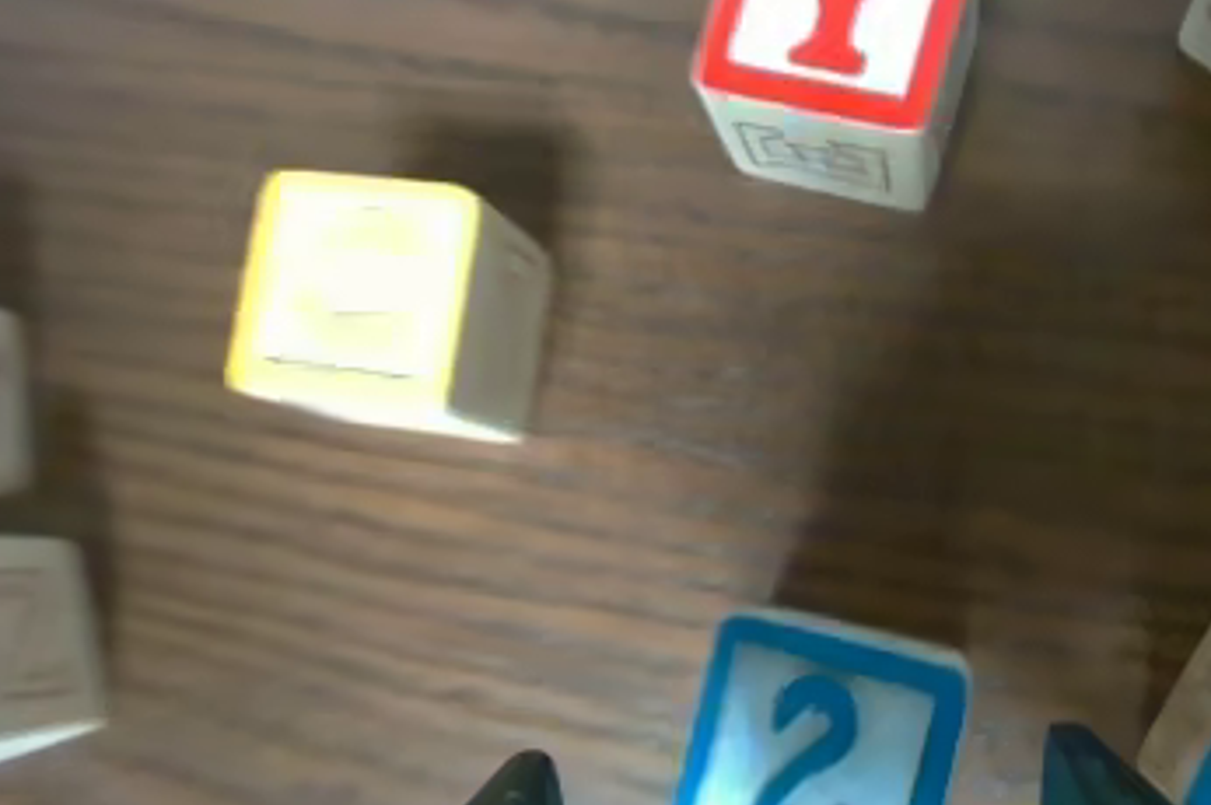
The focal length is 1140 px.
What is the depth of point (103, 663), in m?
0.174
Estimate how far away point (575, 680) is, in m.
0.163
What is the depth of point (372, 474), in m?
0.172
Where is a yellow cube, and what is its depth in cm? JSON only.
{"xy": [383, 302], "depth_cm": 14.2}
